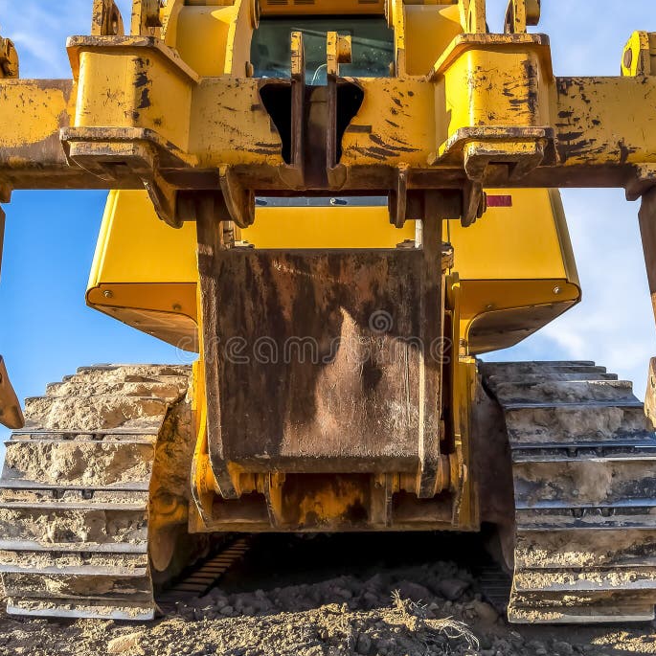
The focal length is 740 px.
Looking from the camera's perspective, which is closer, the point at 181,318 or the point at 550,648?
the point at 550,648

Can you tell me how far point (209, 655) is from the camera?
273 centimetres

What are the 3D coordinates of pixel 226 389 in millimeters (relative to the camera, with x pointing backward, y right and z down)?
(-2575, -352, 213)

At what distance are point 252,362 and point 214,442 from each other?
314 millimetres

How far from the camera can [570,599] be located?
9.85 ft

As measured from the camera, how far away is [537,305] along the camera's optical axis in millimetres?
3427

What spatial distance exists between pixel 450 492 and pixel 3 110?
6.83 feet

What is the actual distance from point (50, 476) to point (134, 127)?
174cm

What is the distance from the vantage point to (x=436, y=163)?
2122 mm

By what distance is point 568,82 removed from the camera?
221cm

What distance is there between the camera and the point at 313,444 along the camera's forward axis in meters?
2.59

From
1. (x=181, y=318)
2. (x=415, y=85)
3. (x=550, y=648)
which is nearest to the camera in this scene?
(x=415, y=85)

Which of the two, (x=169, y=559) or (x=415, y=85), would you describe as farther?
(x=169, y=559)

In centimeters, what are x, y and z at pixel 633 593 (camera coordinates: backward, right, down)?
(-302, 124, 108)

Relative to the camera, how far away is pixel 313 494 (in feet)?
9.75

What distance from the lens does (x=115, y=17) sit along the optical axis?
2.10m

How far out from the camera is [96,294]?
11.0ft

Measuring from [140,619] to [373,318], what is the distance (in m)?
1.64

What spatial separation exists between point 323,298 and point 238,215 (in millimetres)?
435

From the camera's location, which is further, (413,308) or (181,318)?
(181,318)

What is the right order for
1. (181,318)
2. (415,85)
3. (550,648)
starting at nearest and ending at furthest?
(415,85) → (550,648) → (181,318)

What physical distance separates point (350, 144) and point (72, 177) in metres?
0.88

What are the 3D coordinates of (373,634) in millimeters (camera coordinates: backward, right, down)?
(-2856, 173, 1181)
